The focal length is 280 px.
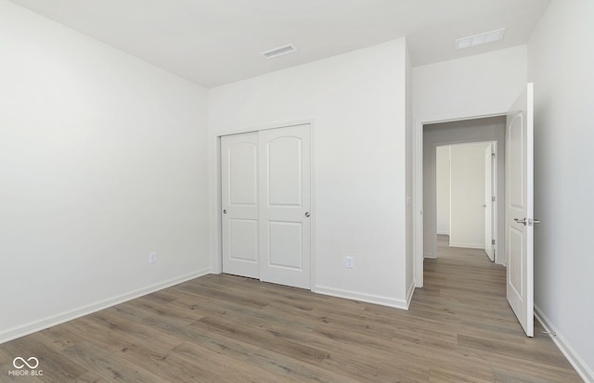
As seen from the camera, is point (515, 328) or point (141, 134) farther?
point (141, 134)

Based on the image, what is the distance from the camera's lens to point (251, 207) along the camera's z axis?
3861 millimetres

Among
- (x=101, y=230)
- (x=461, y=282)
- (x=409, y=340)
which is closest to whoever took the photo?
(x=409, y=340)

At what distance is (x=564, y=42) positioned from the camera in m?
2.07

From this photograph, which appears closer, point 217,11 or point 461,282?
point 217,11

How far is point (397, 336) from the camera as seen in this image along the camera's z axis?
2260 mm

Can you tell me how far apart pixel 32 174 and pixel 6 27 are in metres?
1.18

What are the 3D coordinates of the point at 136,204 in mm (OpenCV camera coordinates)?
(-1831, 149, 3178)

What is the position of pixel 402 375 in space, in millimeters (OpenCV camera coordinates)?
(673, 1175, 1776)

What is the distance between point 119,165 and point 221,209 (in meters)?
1.48

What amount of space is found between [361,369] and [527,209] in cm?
177

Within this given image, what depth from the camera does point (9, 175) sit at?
2238mm

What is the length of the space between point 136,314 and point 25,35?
2.63 meters

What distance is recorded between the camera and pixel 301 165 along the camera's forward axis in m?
3.45

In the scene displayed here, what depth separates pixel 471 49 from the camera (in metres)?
3.05

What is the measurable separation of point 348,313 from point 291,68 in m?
2.87

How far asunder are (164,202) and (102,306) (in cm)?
127

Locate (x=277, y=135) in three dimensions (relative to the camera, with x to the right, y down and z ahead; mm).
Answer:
(-258, -719, 3590)

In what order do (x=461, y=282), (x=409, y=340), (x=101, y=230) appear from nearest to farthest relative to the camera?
1. (x=409, y=340)
2. (x=101, y=230)
3. (x=461, y=282)

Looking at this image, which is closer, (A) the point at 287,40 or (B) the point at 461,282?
(A) the point at 287,40

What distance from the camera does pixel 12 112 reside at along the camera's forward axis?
2258 mm

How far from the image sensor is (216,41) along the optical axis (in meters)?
2.86

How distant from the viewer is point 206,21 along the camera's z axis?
254 cm
